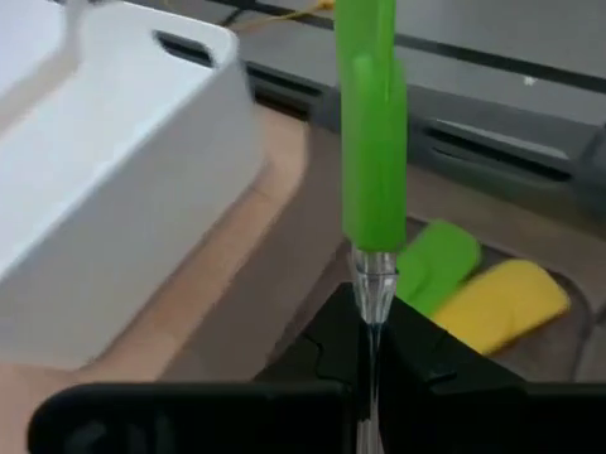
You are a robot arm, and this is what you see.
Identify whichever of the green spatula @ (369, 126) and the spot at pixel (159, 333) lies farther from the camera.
the spot at pixel (159, 333)
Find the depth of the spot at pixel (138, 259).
about 21.0 cm
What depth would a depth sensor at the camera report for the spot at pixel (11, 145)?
about 25.4 cm
